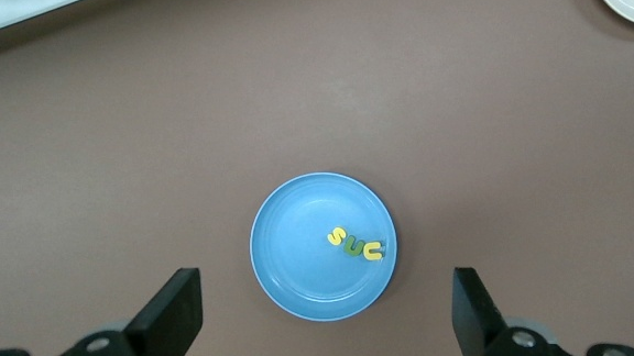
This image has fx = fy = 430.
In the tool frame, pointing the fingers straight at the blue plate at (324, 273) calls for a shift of 3.4 cm to the left and 19.0 cm down.
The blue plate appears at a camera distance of 58.3 cm.
